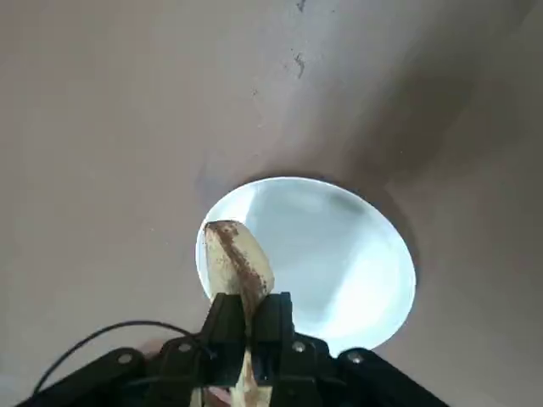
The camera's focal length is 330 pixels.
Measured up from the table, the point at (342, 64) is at 0mm.
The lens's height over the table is 233mm.
